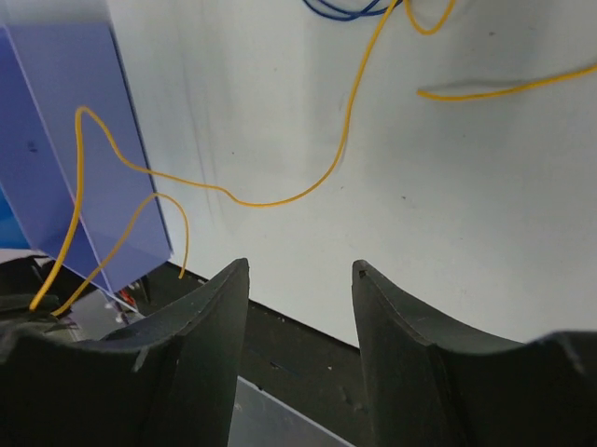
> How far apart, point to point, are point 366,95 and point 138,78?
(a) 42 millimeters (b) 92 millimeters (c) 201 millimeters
(c)
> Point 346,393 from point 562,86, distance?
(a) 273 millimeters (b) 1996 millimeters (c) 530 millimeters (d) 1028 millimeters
(a)
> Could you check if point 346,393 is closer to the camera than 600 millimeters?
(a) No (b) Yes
(b)
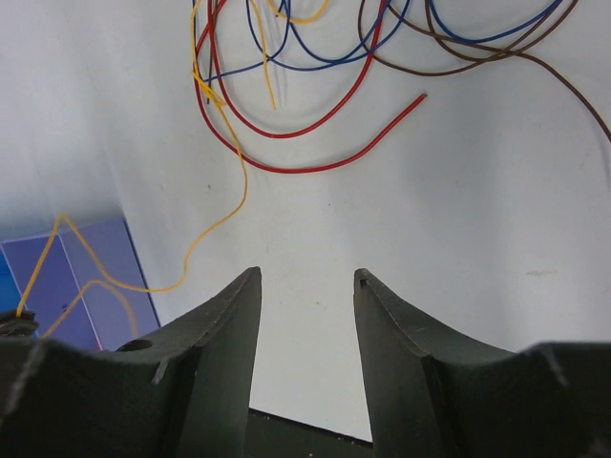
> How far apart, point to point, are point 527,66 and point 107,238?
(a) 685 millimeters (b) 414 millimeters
(b)
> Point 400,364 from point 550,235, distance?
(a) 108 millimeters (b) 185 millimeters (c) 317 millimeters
(b)
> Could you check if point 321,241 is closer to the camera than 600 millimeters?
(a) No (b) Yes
(b)
